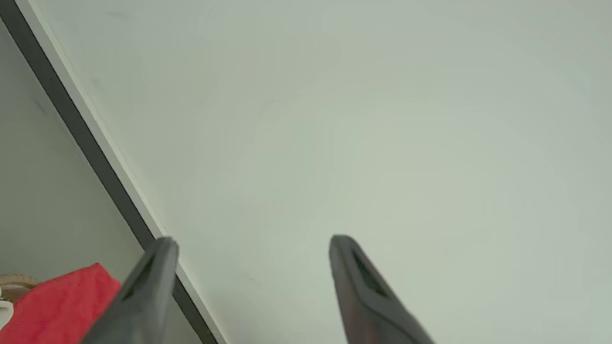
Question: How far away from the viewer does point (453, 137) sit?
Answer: 671 mm

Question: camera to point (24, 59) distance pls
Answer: 606 mm

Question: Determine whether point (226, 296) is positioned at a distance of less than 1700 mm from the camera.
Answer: yep

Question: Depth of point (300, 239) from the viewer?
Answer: 771 mm

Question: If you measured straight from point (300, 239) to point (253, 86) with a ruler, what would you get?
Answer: 320 mm

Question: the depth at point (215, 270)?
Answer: 817 mm

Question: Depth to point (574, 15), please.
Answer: 589 mm

